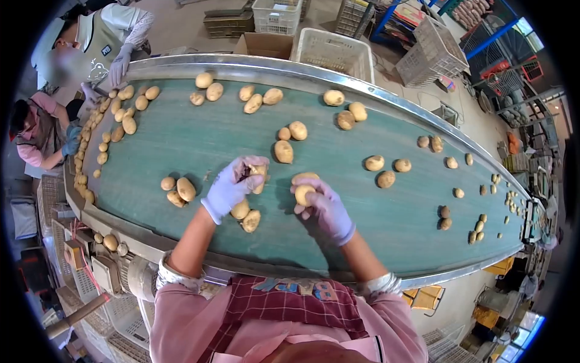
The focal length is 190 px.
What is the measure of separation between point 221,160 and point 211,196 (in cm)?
15.5

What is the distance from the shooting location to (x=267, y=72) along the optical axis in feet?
1.470

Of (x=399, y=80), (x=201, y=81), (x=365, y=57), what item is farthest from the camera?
(x=399, y=80)

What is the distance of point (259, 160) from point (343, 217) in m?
0.201

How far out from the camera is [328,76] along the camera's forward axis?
0.451 metres

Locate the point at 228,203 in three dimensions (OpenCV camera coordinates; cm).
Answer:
(-11.1, 4.0, 32.5)

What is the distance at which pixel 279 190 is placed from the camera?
46.2 centimetres

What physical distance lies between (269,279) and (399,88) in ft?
7.414

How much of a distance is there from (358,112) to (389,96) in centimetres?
13.0

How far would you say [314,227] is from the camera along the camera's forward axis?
453mm

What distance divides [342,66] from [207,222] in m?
1.127

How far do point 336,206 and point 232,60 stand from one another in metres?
0.459

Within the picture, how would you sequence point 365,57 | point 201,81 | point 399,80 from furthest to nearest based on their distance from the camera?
1. point 399,80
2. point 365,57
3. point 201,81

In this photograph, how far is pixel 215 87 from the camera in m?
0.427

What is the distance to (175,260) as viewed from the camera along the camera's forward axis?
291mm

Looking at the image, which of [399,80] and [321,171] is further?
[399,80]

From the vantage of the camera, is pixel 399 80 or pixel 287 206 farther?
pixel 399 80

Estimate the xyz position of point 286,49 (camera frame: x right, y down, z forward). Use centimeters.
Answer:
(-1.7, -70.2, 82.2)

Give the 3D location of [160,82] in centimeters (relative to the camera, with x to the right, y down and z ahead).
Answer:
(-42.5, -32.5, 44.5)

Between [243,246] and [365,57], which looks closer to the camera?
[243,246]

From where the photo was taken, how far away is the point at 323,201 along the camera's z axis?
0.360 meters

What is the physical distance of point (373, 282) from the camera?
13.30 inches

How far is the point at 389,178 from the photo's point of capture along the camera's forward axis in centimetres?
46.5
